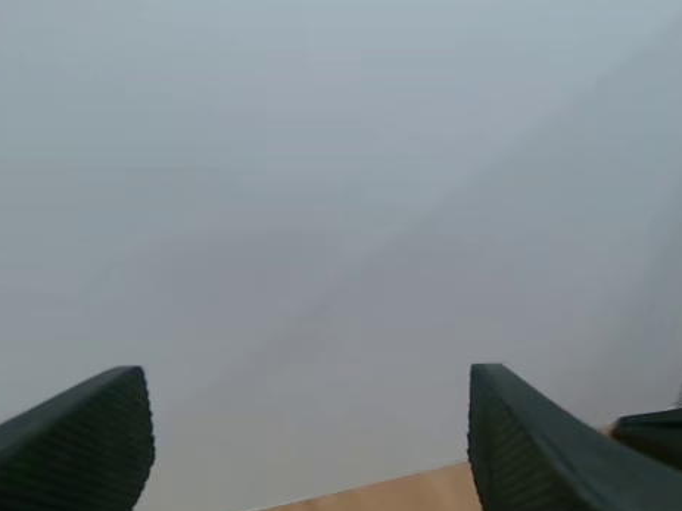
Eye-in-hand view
| farther from camera (pixel (x=638, y=252) vs pixel (x=21, y=19)) | pixel (x=638, y=252) |
| pixel (x=675, y=220) z distance from camera | 24.0 in |
| pixel (x=16, y=483) distance to camera | 3.1 in |
| measured depth of pixel (x=613, y=195) | 22.1 in |
| measured depth of pixel (x=296, y=202) | 17.3 in |
| sensor-to-pixel (x=313, y=97) distance | 16.2 in |
